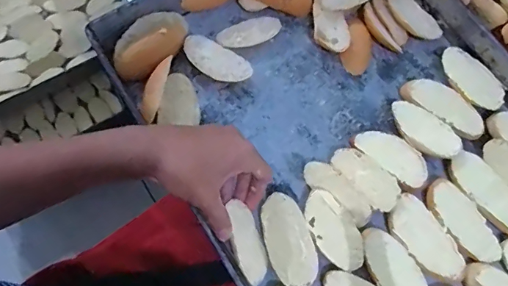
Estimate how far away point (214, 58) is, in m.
0.471
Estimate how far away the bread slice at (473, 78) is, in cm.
46.8
